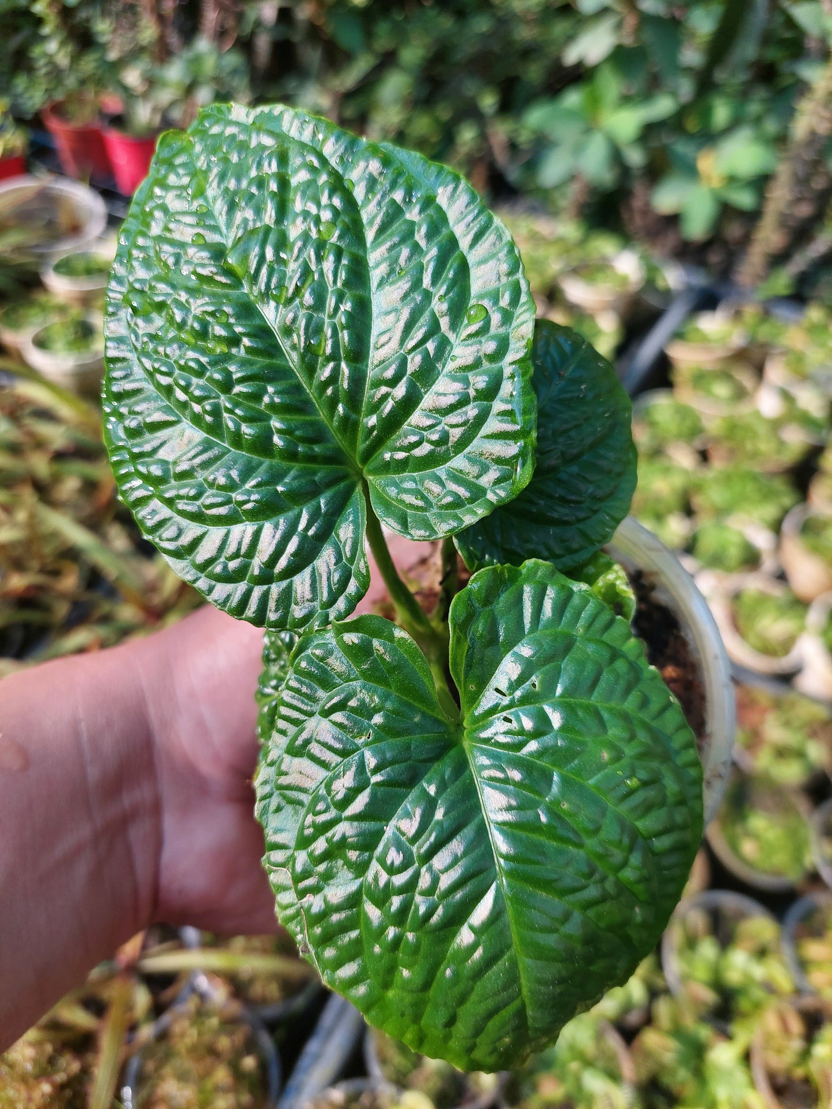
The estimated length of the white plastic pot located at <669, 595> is 4.8 in.
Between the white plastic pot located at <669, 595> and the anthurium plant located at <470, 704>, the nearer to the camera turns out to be the anthurium plant.
